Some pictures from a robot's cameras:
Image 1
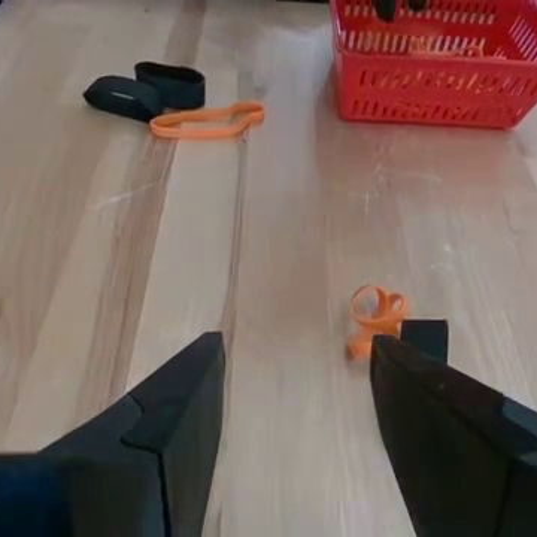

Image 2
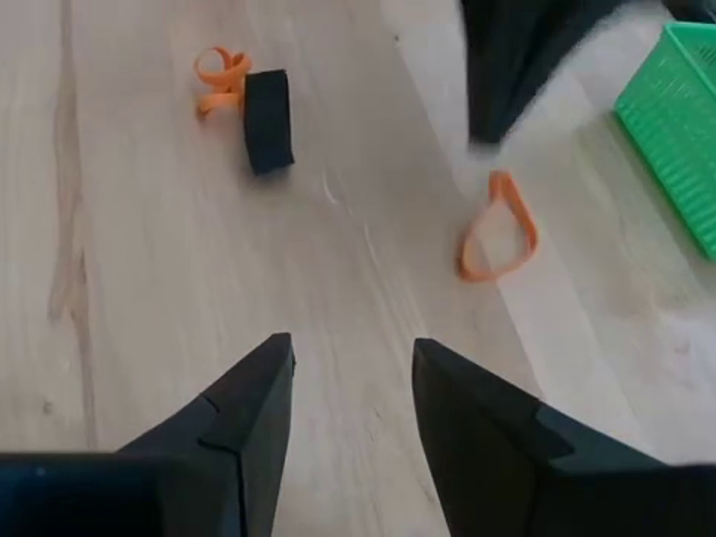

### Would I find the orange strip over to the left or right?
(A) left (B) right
(B)

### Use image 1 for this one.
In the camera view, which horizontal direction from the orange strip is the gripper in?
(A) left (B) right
(B)

